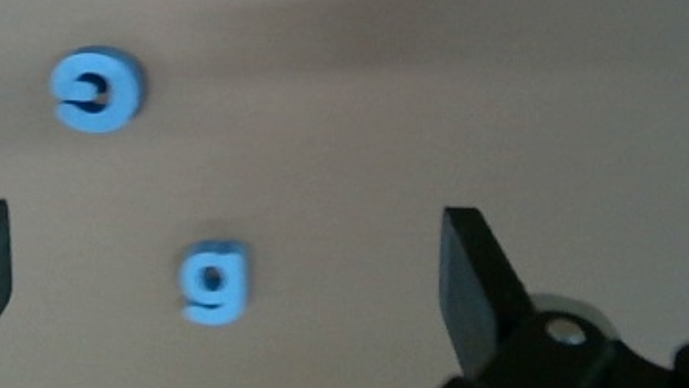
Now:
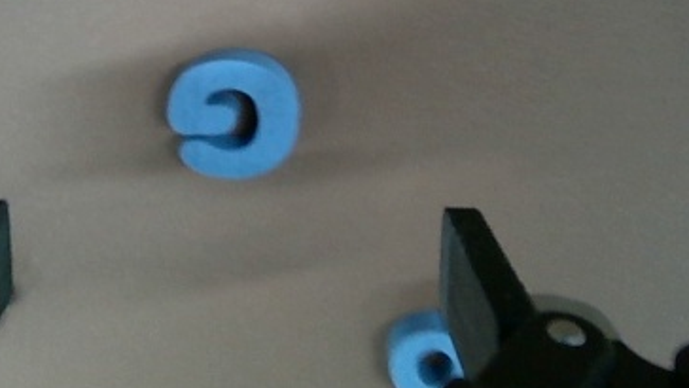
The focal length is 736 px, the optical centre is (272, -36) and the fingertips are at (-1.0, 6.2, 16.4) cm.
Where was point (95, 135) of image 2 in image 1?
[3, 90]
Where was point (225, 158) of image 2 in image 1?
[85, 117]
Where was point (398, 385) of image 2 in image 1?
[183, 289]
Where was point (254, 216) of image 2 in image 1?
[102, 160]
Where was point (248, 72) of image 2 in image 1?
[109, 64]
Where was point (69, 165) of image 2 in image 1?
out of view
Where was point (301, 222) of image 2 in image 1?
[134, 168]
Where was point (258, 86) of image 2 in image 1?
[114, 73]
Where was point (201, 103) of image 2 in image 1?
[74, 79]
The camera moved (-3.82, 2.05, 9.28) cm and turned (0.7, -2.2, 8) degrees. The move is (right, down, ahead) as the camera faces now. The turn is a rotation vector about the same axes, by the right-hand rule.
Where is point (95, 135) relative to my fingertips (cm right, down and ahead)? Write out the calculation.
Same point in image 1: (3, 90)
Lens distortion: small
Corrected for the turn = (3, 90) rotated by (-0.7, 2.2, -8) degrees = (54, 132)
Disparity in x = 54 - 95 = -41 px
Pixels from centre = 54 - 272 = -218 px
Depth = (focal length * move right - pixels from centre * move ahead) / disparity = (736 * (-3.82) - (-218) * 9.28) / (-41) = (-2811.52 - (-2023.04)) / (-41) = -788.48 / (-41) = 19.2 cm
Right of the camera = (x - centre x) * depth / focal length = (95 - 272) * 19.2 / 736 = -4.6 cm
Down from the camera = (y - centre y) * depth / focal length = (135 - (-36)) * 19.2 / 736 = 4.5 cm
Offset = (right, down, depth) - fingertips = (-4.6, 4.5, 19.2) - (-1.0, 6.2, 16.4) = (-3.6, -1.7, 2.8) cm
Between the fingers? no
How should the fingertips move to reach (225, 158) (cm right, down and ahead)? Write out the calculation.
Same point in image 1: (85, 117)
Lens distortion: small
Corrected for the turn = (85, 117) rotated by (-0.7, 2.2, -8) degrees = (138, 148)
Disparity in x = 138 - 225 = -87 px
Pixels from centre = 138 - 272 = -134 px
Depth = (focal length * move right - pixels from centre * move ahead) / disparity = (736 * (-3.82) - (-134) * 9.28) / (-87) = (-2811.52 - (-1243.52)) / (-87) = -1568 / (-87) = 18.0 cm
Right of the camera = (x - centre x) * depth / focal length = (225 - 272) * 18.0 / 736 = -1.1 cm
Down from the camera = (y - centre y) * depth / focal length = (158 - (-36)) * 18.0 / 736 = 4.7 cm
Offset = (right, down, depth) - fingertips = (-1.1, 4.7, 18.0) - (-1.0, 6.2, 16.4) = (-0.1, -1.5, 1.6) cm
Between the fingers? no
